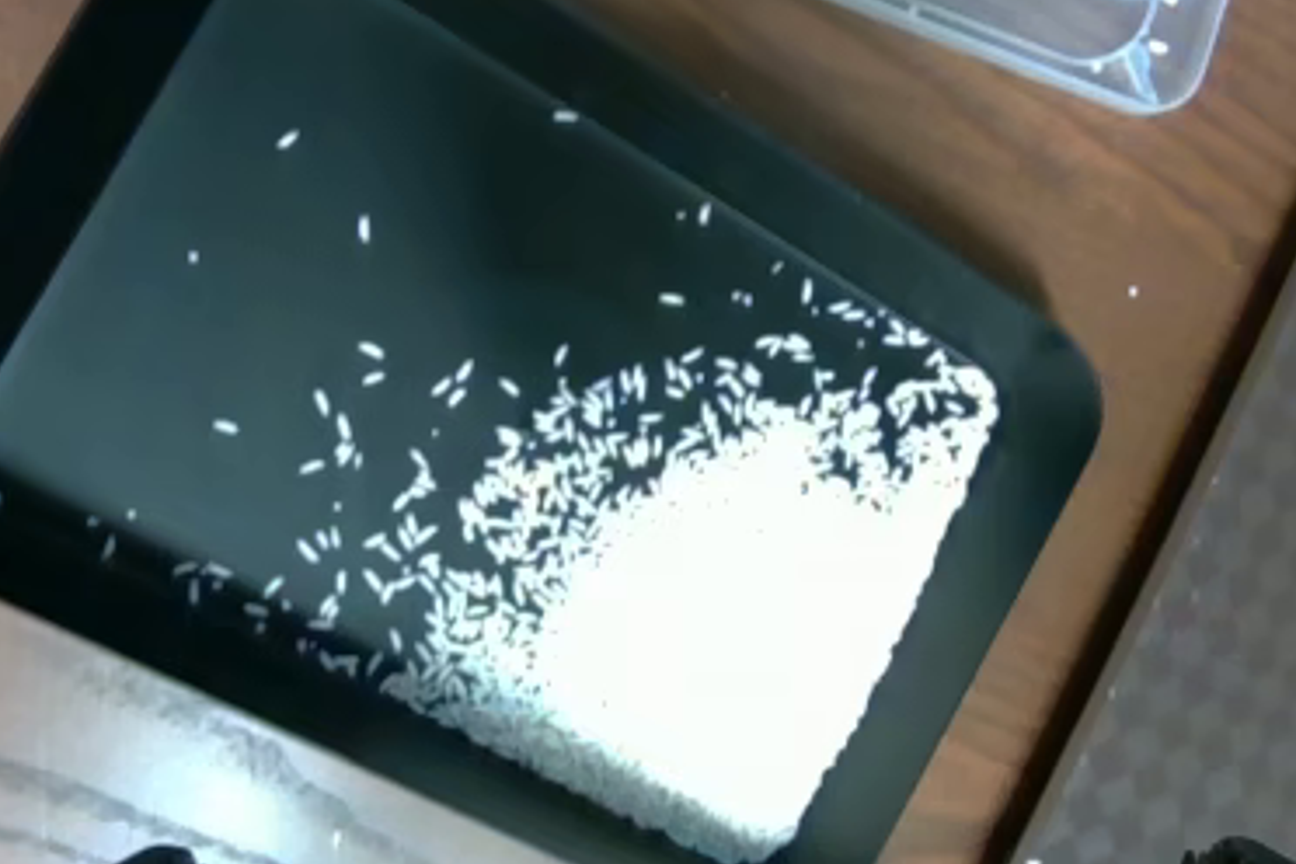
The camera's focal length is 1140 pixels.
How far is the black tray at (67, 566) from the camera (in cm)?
31.1
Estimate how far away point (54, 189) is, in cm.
28.3
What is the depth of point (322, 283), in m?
0.304
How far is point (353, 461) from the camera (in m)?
0.308
